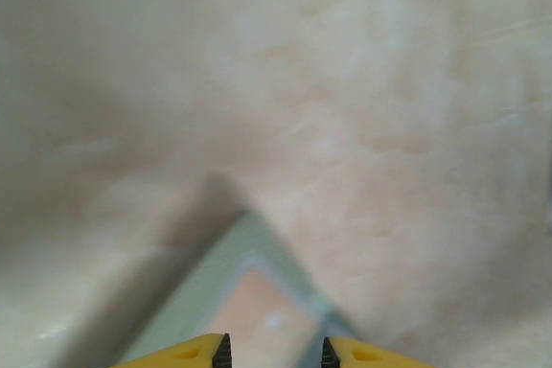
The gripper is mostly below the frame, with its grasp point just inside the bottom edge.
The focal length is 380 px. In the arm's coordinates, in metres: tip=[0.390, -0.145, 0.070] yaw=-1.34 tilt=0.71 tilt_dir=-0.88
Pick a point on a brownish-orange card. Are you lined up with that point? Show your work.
Brownish-orange card: pixel (263, 312)
Where the gripper would land if lowered straight down: (190, 293)
Gap right in the image: about 0.031 m
Gap up in the image: about -0.015 m
Image right, in the arm's axes = (cos(yaw), sin(yaw)) = (cos(-1.34), sin(-1.34)) = (0.229, -0.973)
Image up, in the arm's axes = (-sin(yaw), cos(yaw)) = (0.973, 0.229)
Move = gap right * image right + gap up * image up = 0.031 * (0.229, -0.973) + (-0.015) * (0.973, 0.229) = (-0.007, -0.034) m
Target = tip + move = (0.390, -0.145) + (-0.007, -0.034) = (0.383, -0.179) m
Length of the move = sqrt((-0.007)^2 + (-0.034)^2) = 0.035 m
Lined up (within 0.02 m)? 0.035 >= 0.02, so no
